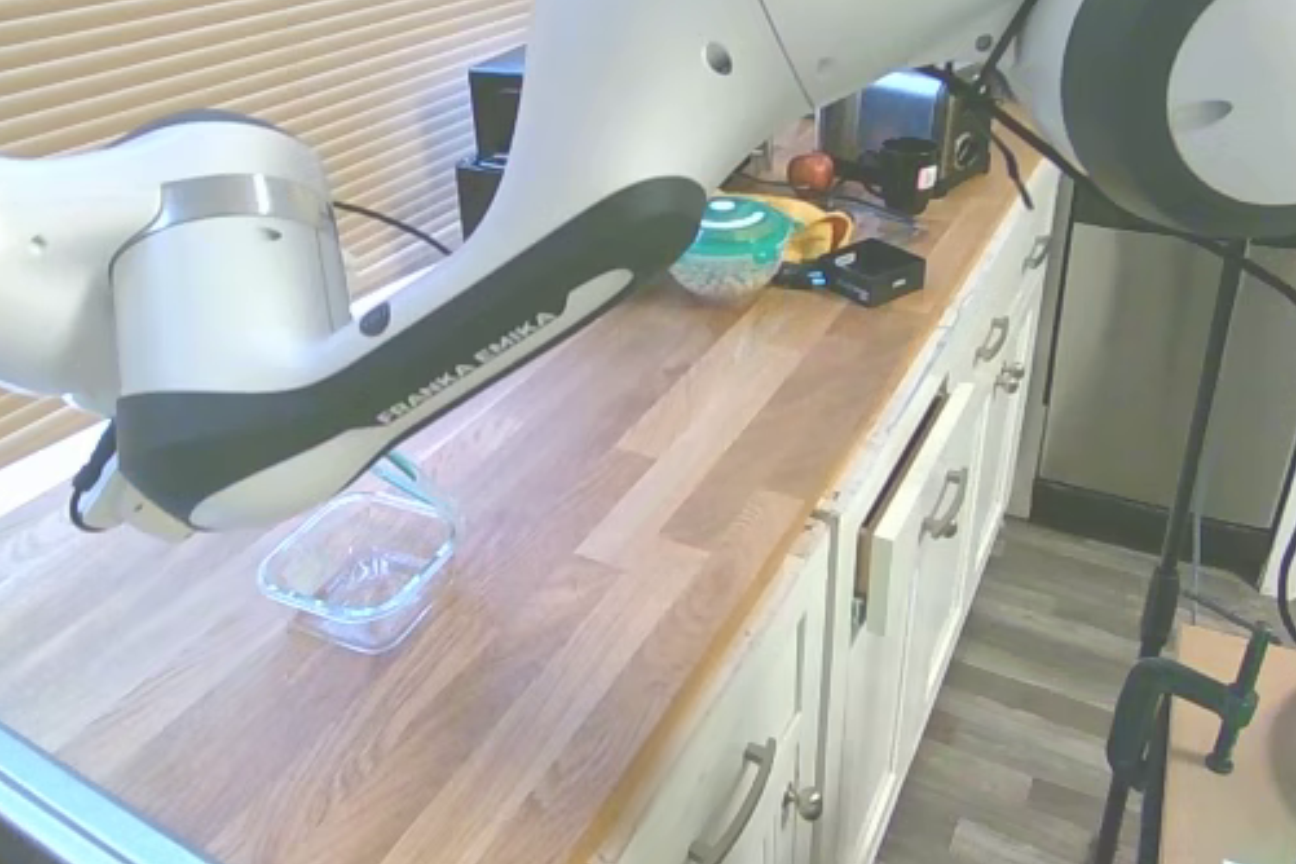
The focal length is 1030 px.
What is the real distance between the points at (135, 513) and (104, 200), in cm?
22.4
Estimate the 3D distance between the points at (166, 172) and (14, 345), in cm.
9.3
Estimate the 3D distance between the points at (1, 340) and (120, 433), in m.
0.14
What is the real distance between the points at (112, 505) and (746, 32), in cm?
42.5
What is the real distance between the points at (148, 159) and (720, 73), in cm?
24.1
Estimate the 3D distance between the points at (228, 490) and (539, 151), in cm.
17.7
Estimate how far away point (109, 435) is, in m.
0.54
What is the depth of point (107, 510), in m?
0.55
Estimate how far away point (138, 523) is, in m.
0.57
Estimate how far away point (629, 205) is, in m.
0.35
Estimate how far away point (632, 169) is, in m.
0.35
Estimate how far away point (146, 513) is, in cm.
56.9
